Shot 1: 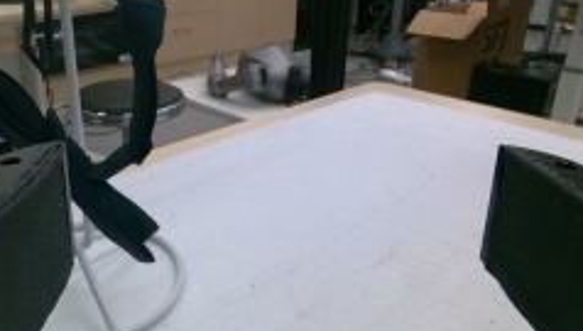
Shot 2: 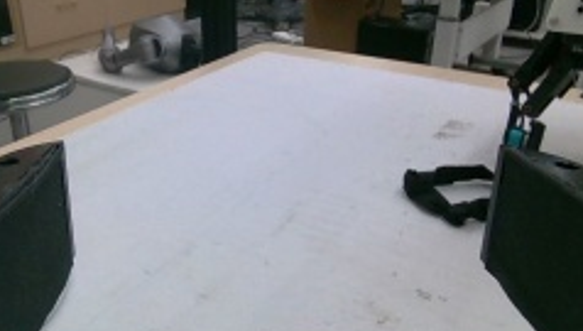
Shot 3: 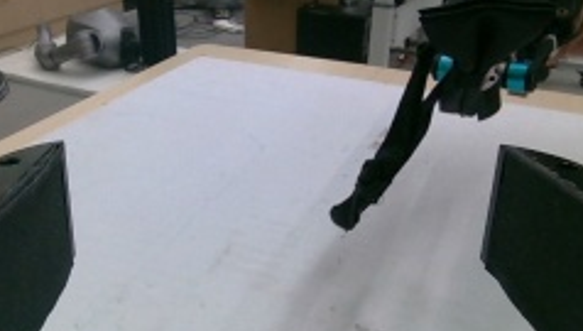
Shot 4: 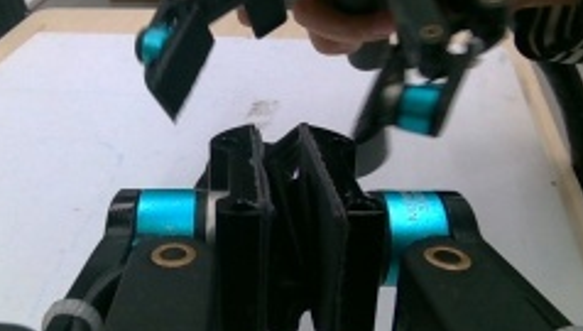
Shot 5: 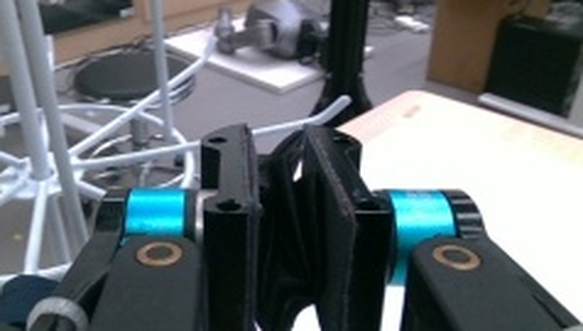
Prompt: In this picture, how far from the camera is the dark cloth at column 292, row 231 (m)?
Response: 0.10 meters.

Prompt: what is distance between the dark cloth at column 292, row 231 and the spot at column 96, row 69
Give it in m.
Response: 1.39 meters.

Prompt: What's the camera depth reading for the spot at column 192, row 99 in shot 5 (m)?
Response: 2.22 meters.

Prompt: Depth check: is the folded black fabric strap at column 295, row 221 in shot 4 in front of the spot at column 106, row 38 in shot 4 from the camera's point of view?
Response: Yep.

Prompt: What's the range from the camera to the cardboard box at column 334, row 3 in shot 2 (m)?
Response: 2.31 meters.

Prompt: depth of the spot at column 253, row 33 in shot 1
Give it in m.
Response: 3.48 meters.

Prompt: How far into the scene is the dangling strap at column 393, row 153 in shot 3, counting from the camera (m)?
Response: 0.26 meters.

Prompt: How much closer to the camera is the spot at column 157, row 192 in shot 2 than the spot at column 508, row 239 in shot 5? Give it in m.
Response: 0.09 meters.

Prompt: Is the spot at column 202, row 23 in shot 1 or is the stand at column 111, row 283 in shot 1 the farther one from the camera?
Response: The spot at column 202, row 23 in shot 1.

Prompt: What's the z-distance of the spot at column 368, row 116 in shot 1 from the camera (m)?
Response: 0.67 meters.

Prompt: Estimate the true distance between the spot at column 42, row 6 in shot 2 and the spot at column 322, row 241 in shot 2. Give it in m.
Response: 2.85 meters.

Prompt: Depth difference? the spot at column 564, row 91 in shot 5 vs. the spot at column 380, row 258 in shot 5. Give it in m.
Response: 1.97 meters.

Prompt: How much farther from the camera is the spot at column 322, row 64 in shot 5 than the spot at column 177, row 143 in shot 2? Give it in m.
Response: 1.97 meters.

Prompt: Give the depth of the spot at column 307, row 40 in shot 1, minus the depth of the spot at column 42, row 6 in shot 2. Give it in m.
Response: 1.10 meters.

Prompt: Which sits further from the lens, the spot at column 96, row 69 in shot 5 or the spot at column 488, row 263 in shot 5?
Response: The spot at column 96, row 69 in shot 5.

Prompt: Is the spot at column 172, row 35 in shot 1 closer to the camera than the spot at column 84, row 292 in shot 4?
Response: Nope.

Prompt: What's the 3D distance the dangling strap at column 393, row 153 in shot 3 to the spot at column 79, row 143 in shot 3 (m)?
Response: 0.32 meters.

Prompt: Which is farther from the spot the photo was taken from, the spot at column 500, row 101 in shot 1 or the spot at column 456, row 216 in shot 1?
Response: The spot at column 500, row 101 in shot 1.

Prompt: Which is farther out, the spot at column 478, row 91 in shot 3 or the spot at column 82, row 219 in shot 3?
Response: The spot at column 82, row 219 in shot 3.

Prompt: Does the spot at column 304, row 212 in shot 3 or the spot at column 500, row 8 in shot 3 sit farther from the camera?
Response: The spot at column 304, row 212 in shot 3.

